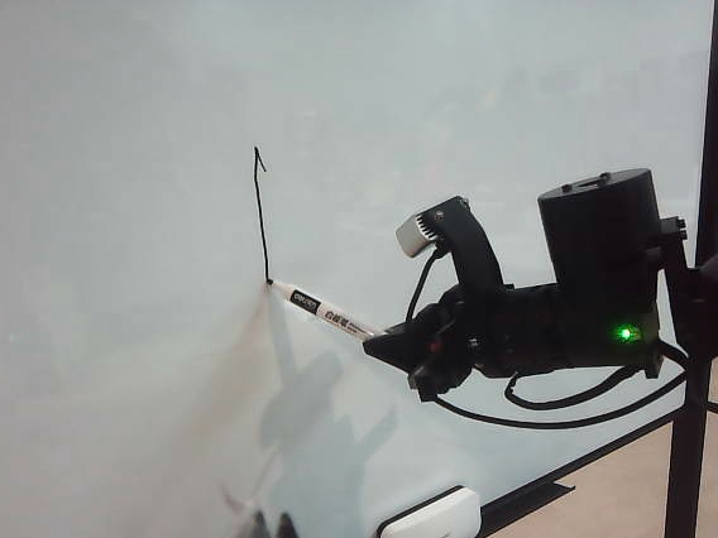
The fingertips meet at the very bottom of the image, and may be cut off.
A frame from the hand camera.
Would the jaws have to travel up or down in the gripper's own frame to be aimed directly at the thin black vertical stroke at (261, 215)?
down
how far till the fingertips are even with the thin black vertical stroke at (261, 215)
40.5 cm
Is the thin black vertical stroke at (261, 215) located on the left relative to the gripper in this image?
yes
